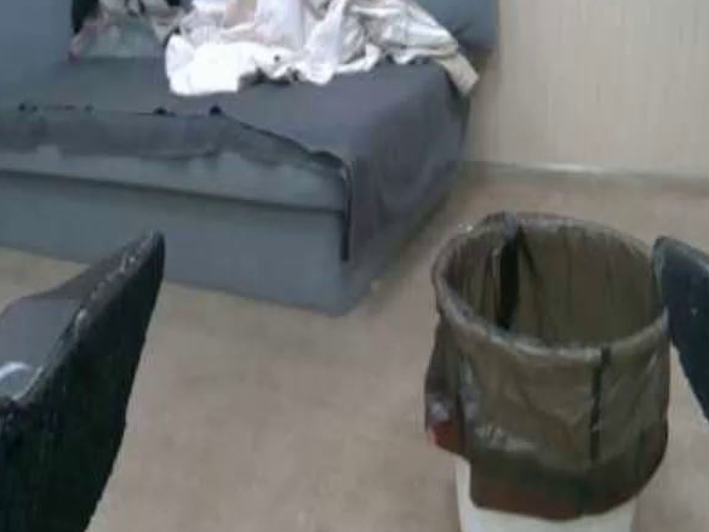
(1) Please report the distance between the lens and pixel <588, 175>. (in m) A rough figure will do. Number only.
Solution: 1.6
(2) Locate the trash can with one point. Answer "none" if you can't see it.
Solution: <548, 406>
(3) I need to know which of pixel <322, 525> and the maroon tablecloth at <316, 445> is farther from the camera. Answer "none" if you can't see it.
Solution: none
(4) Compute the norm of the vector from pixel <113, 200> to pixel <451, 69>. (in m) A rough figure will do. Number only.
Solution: 0.8
